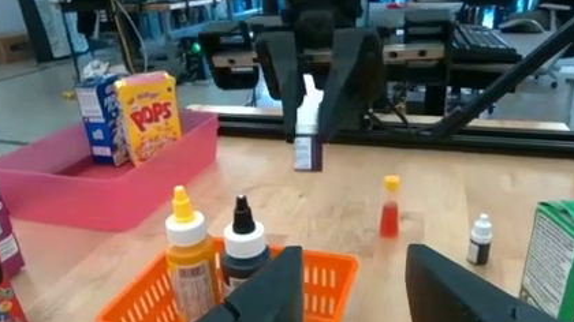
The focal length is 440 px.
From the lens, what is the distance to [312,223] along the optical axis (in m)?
0.491

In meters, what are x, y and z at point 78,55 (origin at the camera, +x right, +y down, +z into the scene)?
(-2.412, -1.222, 5.322)

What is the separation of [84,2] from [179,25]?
1066 mm

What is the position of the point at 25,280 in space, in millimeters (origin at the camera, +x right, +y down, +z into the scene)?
(-247, 114, 424)

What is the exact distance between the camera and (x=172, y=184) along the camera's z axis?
56.8 centimetres

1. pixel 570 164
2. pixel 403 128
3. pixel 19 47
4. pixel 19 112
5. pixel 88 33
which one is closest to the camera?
pixel 570 164

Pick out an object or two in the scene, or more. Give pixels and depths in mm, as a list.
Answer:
- dark white-tipped bottle (245, 246): 290 mm
- yellow-capped bottle (189, 257): 309 mm

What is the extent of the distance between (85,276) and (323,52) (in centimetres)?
30.4

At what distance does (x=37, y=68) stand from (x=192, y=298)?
6.042m

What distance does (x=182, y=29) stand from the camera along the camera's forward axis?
5057 mm

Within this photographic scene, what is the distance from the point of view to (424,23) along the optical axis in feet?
0.980

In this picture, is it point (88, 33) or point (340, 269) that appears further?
point (88, 33)

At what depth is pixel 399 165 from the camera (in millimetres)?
624

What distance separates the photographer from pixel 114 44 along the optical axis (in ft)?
16.228

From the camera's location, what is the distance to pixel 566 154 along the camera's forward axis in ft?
2.040

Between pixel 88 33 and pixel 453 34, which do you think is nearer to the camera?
pixel 453 34

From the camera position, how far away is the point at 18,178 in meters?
0.494

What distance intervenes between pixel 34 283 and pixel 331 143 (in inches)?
17.90
